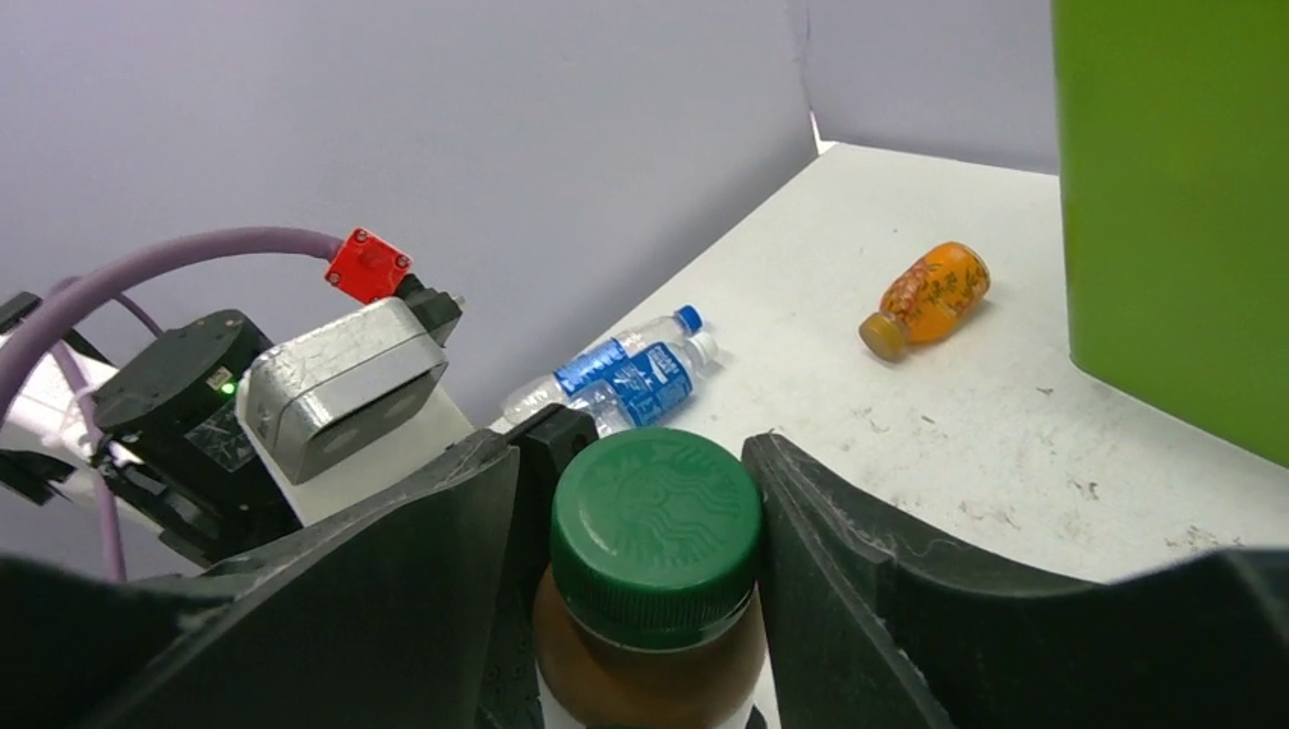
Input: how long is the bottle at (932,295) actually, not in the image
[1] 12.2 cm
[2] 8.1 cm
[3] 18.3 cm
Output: 1
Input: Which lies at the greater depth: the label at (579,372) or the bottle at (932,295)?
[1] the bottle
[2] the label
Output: 2
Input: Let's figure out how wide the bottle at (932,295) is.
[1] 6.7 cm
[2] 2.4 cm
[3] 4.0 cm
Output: 1
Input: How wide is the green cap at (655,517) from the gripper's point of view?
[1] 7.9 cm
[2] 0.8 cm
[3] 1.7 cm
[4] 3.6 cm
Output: 4
